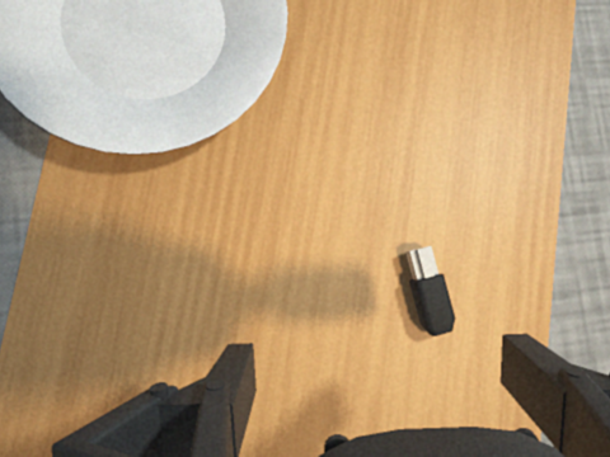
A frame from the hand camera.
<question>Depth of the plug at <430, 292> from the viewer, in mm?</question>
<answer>Approximately 199 millimeters.</answer>
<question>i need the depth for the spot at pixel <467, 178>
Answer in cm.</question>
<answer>Roughly 22.0 centimeters.</answer>
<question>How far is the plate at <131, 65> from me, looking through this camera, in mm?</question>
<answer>206 millimeters from the camera.</answer>
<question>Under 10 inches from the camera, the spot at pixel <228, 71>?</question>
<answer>yes</answer>
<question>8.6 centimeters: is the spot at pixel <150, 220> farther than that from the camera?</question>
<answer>yes</answer>
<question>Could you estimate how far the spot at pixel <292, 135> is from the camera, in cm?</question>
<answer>The camera is 21.4 centimeters from the spot at pixel <292, 135>.</answer>
